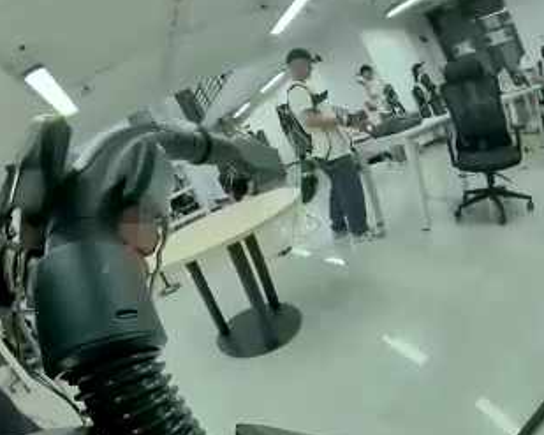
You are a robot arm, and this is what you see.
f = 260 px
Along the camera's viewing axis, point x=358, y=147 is 2.61 meters out.
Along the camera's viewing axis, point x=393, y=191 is 3.63 meters out.
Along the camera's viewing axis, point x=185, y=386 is 1.30 meters out.
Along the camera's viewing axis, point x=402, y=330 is 1.35 meters out.
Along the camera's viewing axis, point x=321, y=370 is 1.22 meters out.
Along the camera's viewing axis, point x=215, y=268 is 3.18 meters out.
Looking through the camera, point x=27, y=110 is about 2.47 meters away.
